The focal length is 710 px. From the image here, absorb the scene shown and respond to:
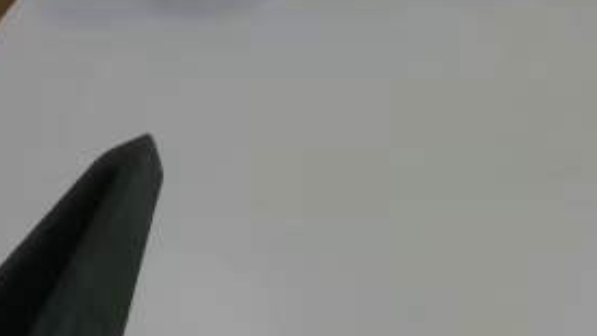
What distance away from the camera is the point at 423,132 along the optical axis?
35.0 cm

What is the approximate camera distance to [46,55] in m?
0.433

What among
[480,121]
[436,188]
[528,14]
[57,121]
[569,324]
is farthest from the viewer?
[528,14]

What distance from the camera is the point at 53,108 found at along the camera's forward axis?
394 millimetres

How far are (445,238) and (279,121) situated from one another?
0.114 meters

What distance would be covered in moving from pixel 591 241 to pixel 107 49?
0.296 metres

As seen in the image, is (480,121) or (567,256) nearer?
(567,256)

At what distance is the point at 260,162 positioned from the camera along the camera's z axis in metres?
0.344

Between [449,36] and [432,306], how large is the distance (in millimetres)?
199

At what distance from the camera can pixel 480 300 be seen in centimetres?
27.1

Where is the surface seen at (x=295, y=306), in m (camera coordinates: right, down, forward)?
(0.000, 0.055, 0.278)

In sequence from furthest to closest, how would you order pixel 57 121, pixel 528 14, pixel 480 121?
1. pixel 528 14
2. pixel 57 121
3. pixel 480 121

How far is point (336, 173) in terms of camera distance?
1.094ft

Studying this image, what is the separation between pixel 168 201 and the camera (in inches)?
13.00

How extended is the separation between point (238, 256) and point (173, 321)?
0.039 meters

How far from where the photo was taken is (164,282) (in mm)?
294

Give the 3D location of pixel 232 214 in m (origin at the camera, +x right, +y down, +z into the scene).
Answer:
(-0.028, 0.021, 0.320)

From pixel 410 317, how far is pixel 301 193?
0.276 feet

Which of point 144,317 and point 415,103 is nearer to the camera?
point 144,317

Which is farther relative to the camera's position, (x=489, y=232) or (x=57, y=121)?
(x=57, y=121)

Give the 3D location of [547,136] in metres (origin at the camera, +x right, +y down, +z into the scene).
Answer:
(0.125, -0.016, 0.340)

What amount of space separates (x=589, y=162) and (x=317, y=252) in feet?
0.451

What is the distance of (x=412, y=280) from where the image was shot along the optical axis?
0.281 metres
